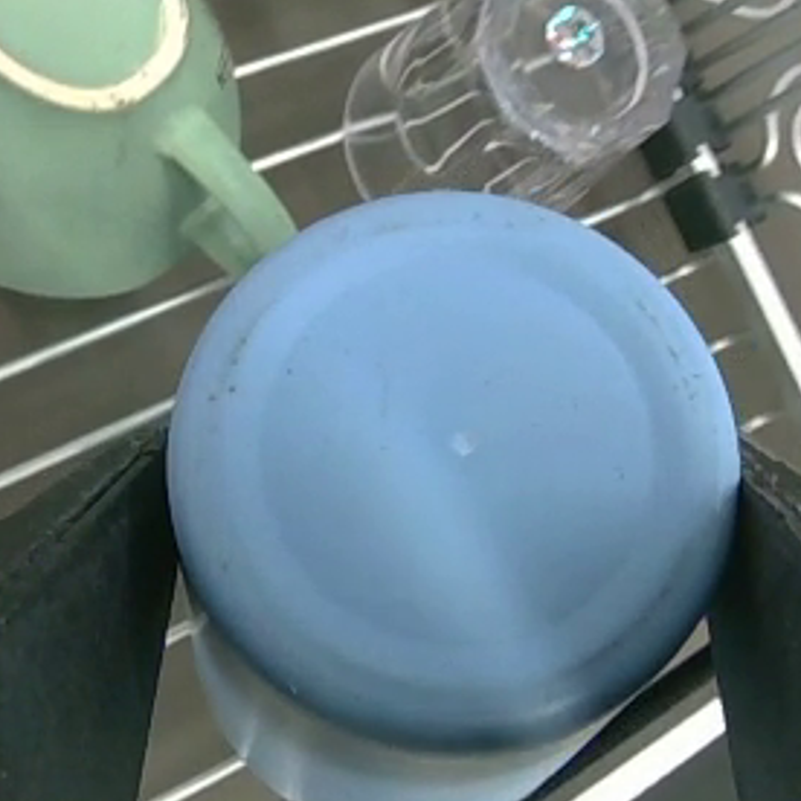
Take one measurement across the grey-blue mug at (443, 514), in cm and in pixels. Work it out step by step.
Real span ≈ 5.8 cm
Opposite edges: (230, 295), (625, 700)
Span in pixels = √((625 − 230)² + (700 − 295)²) = 566 px
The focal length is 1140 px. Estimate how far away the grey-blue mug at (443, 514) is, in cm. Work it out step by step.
Distance = focal length × real span / span in pixels = 1140 × 5.8 / 566 = 11.7 cm
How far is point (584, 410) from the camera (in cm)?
11.8
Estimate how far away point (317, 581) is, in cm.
11.1
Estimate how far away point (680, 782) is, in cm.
33.6
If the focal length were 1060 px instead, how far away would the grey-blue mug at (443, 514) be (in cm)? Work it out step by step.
Distance = focal length × real span / span in pixels = 1060 × 5.8 / 566 = 10.9 cm
